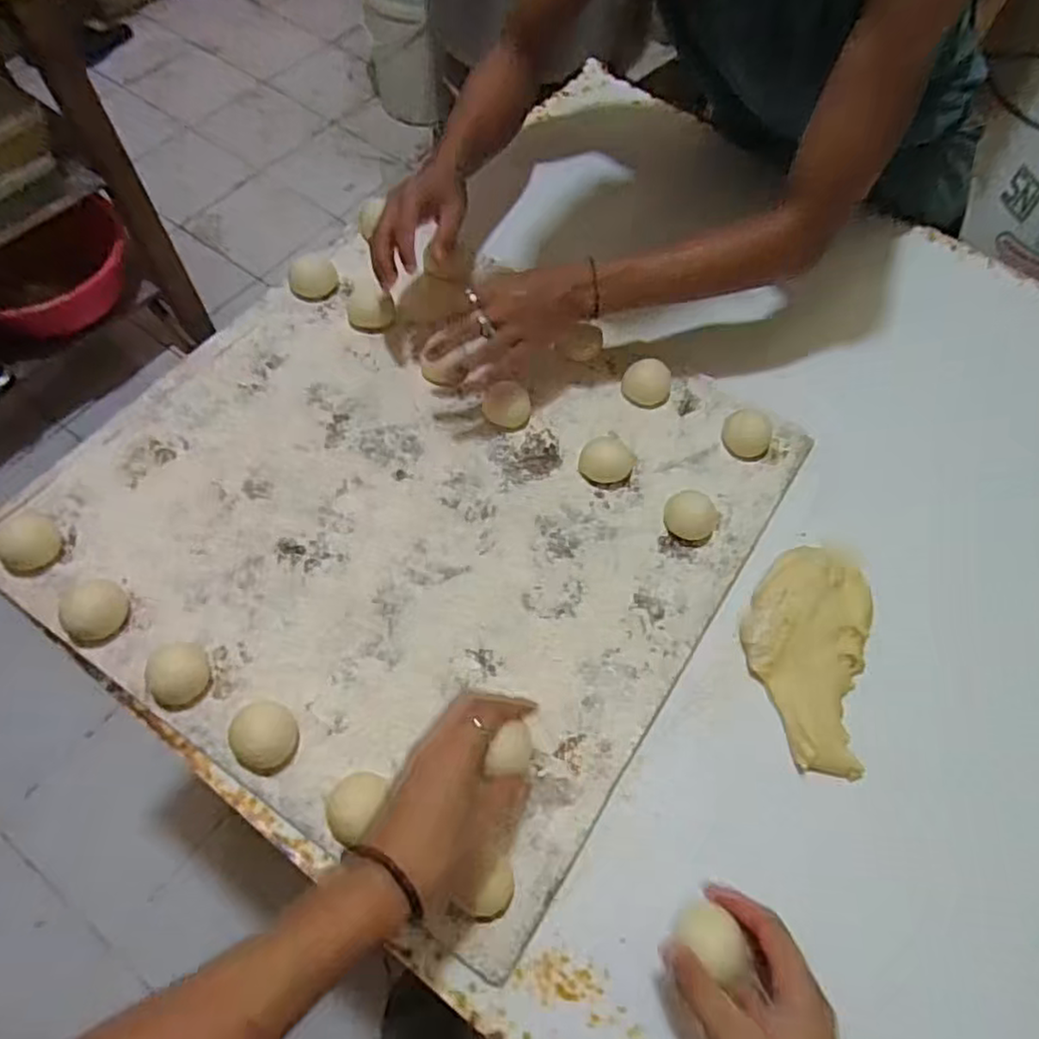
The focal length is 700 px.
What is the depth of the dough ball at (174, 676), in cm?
54.9
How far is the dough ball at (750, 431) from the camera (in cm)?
69.3
